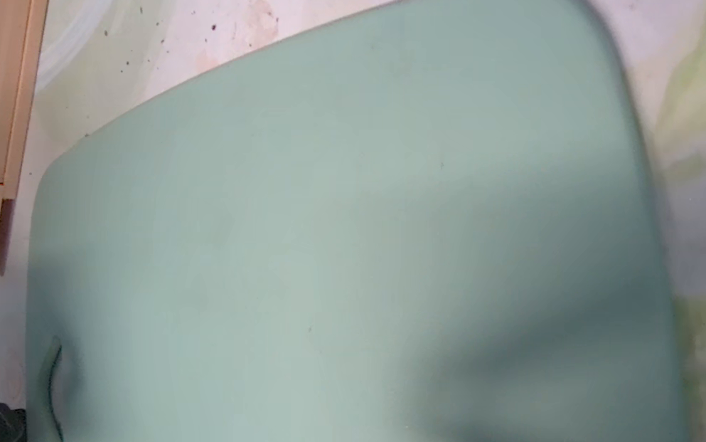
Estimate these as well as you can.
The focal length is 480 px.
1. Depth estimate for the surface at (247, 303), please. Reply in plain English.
The camera is 173 millimetres from the surface at (247, 303).
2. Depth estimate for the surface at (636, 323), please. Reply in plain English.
The camera is 86 millimetres from the surface at (636, 323).
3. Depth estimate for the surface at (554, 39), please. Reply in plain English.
The camera is 105 millimetres from the surface at (554, 39).
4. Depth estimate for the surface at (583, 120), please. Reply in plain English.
The camera is 98 millimetres from the surface at (583, 120).
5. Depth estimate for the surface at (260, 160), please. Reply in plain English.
The camera is 173 millimetres from the surface at (260, 160).
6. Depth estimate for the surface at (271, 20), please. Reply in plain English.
The camera is 182 millimetres from the surface at (271, 20).
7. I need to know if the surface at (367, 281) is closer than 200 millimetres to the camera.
yep
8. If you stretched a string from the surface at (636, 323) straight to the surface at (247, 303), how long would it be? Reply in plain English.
It's about 126 millimetres.
